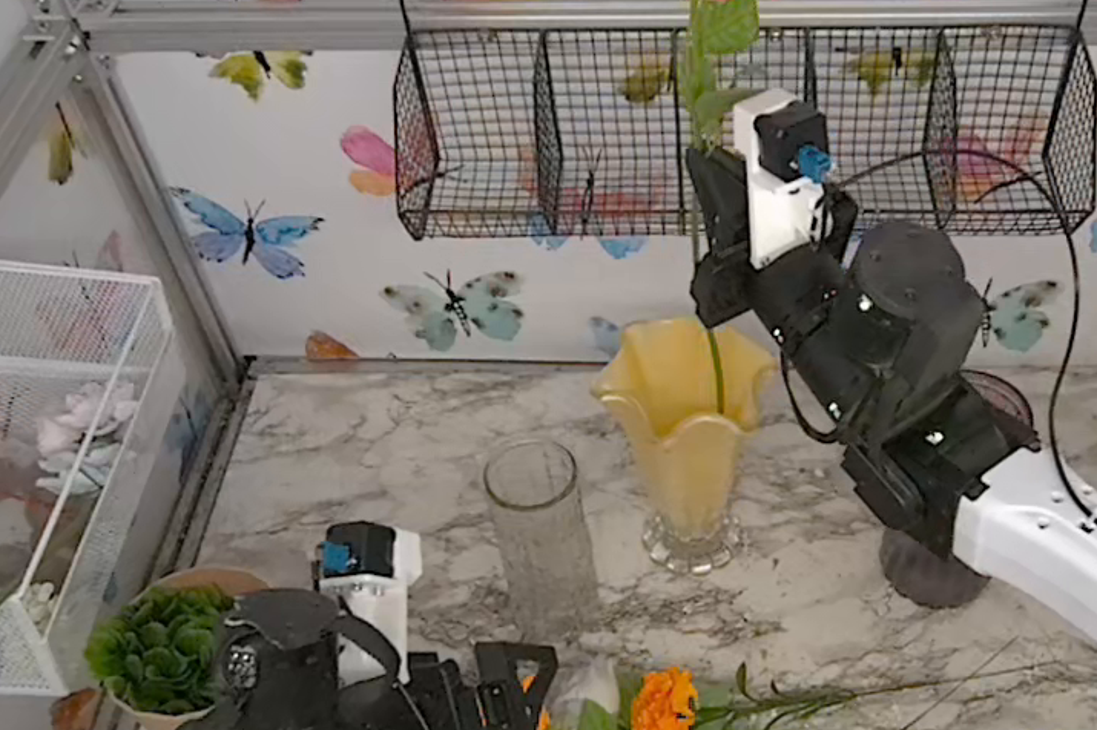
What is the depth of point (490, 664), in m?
0.647
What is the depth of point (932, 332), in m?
0.567
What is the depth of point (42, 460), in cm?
73.8
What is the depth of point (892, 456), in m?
0.620
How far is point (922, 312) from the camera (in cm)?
56.9
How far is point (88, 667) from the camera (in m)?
0.854
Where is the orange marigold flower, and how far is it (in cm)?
(665, 704), 88.0 cm
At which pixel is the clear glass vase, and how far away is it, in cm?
(533, 483), 95.5 cm
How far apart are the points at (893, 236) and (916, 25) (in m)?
0.439
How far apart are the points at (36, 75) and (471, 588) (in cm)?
53.7
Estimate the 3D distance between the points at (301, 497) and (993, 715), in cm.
68.3
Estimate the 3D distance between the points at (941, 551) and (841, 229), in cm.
20.4
